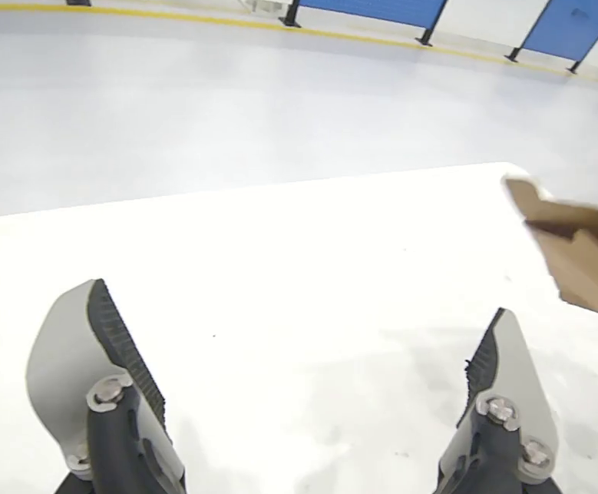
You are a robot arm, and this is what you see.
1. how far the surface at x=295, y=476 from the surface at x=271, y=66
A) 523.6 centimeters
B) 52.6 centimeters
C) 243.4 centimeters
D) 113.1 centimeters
C
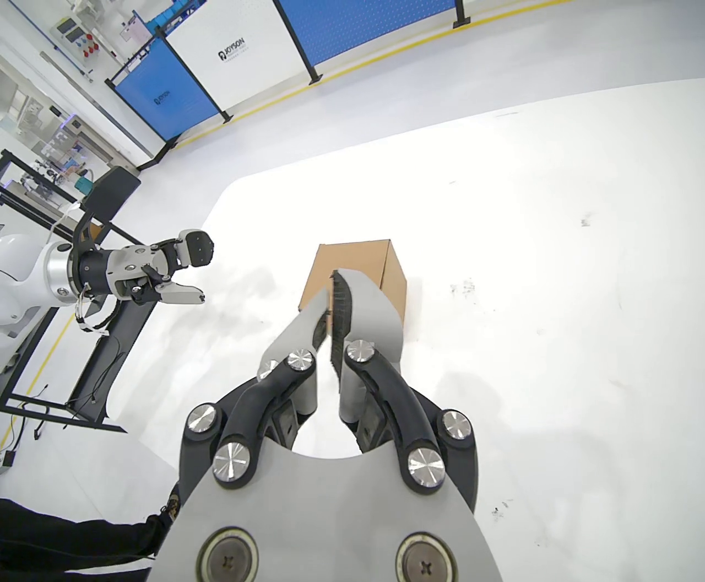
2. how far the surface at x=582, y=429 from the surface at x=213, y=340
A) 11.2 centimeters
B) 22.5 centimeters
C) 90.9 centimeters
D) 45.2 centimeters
D
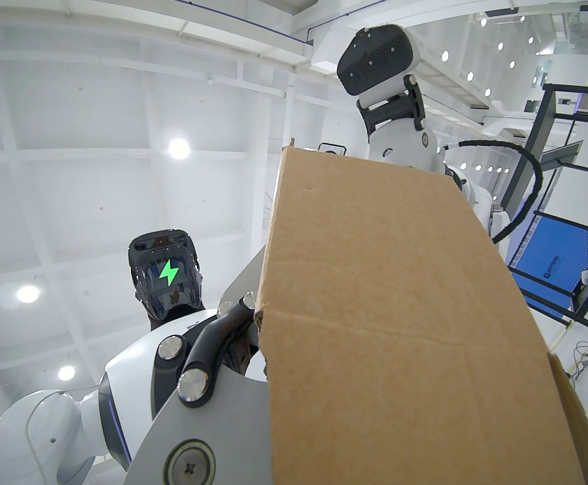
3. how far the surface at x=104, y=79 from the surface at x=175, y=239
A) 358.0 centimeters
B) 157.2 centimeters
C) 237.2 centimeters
A
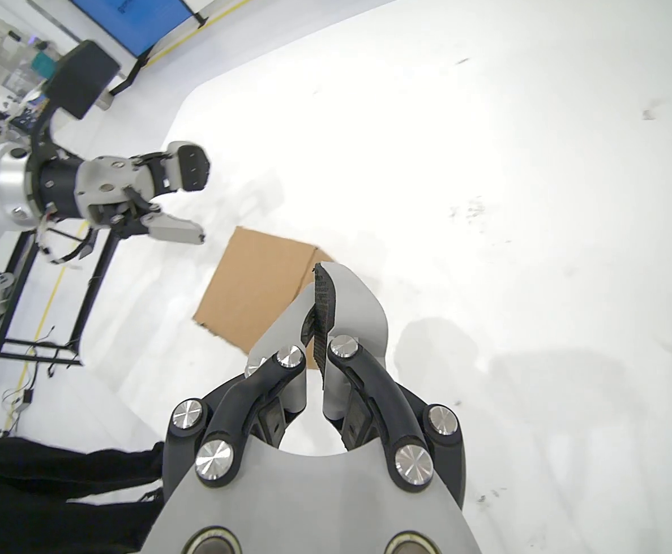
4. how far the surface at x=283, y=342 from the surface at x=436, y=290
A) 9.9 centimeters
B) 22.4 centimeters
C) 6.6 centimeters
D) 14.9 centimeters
D
